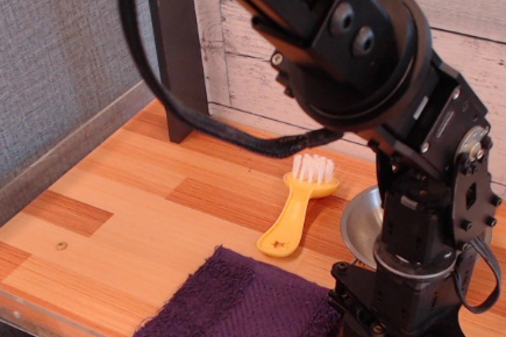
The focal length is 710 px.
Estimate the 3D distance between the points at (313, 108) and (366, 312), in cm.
17.1
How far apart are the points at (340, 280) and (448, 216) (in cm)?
9.3
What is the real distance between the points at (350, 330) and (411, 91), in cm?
19.1
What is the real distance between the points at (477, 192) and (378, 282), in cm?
7.4
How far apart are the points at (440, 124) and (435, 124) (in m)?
0.002
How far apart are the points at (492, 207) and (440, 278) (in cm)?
4.1
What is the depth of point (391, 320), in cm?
36.1
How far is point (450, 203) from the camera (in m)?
0.312
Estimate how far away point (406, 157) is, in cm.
25.9
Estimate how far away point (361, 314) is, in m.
0.389
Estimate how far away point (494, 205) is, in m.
0.332
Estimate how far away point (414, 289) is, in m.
0.337
